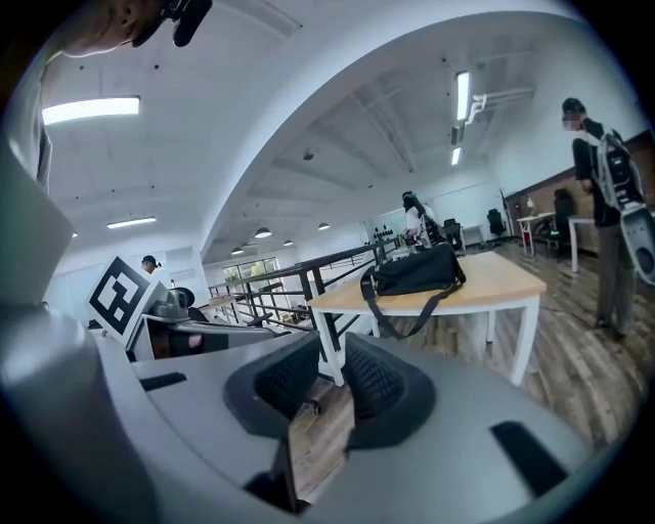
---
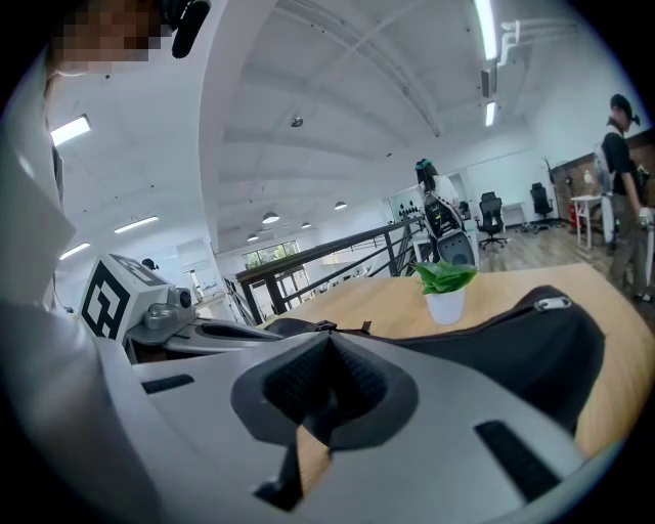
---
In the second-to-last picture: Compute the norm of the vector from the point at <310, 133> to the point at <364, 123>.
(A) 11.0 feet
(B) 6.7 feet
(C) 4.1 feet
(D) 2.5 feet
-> (C)
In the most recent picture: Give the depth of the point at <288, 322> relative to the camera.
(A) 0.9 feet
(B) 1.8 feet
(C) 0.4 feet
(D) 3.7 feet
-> (A)
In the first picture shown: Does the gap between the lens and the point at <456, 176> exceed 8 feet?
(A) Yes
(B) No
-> (A)
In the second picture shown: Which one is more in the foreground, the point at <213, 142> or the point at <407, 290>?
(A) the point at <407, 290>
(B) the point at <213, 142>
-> (A)
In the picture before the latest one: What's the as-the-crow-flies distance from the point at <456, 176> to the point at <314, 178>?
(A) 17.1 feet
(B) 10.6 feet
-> (A)
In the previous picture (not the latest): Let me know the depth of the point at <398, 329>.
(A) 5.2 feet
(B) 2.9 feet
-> (A)
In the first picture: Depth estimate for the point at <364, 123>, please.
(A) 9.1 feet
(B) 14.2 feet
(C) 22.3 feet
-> (A)
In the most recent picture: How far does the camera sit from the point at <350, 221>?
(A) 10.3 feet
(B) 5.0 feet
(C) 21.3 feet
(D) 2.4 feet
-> (C)
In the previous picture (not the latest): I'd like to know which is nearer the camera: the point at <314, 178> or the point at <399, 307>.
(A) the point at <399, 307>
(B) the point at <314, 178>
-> (A)
